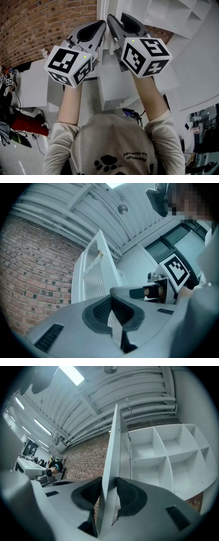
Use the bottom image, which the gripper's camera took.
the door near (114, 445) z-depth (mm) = 122
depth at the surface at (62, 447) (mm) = 2437
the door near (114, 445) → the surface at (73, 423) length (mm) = 2173
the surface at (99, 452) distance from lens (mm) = 1021
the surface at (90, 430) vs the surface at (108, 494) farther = surface at (90, 430)
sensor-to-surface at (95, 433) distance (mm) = 1354
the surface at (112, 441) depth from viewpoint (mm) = 120
